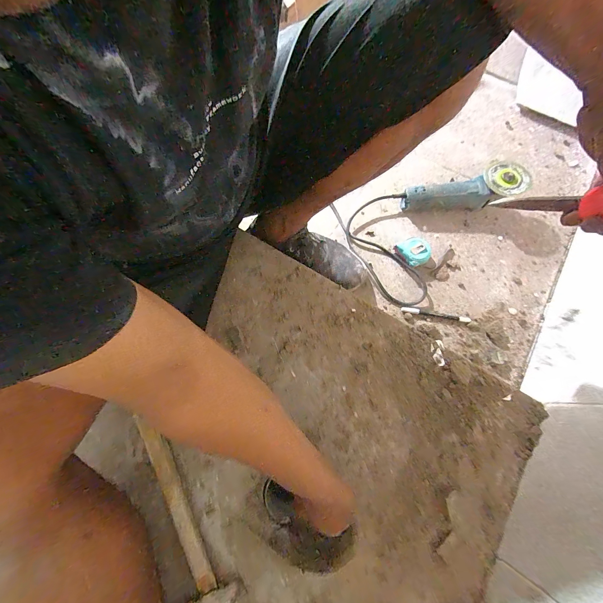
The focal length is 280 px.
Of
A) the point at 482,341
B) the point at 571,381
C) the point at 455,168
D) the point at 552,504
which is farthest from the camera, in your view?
the point at 455,168

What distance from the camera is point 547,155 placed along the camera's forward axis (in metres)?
0.749

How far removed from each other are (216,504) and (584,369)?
62.0 cm

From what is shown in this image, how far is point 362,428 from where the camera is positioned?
1.523 ft

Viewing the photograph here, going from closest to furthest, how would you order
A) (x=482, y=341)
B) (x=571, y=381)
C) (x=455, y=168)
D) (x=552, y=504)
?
1. (x=552, y=504)
2. (x=571, y=381)
3. (x=482, y=341)
4. (x=455, y=168)

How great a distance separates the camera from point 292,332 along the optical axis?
0.514 meters

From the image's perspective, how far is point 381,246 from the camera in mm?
681

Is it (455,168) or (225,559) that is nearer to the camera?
(225,559)

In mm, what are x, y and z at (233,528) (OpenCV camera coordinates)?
(-103, 341, 419)

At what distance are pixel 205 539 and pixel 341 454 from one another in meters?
0.232

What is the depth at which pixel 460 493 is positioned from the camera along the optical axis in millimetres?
432

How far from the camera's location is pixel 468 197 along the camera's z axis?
671 mm

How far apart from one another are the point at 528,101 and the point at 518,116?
3.6cm

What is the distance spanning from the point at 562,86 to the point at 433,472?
0.913 metres

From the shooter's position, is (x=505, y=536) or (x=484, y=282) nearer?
(x=505, y=536)

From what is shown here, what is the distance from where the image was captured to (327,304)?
53.4cm

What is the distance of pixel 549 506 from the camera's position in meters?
0.392

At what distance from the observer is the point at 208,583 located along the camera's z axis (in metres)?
0.374

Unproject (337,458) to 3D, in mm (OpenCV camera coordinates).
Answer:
(57, 252, 446)

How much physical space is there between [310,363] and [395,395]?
156 millimetres

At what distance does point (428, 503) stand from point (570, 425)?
24.9cm

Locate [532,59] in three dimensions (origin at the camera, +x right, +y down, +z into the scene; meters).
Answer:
(0.616, -0.646, 0.744)
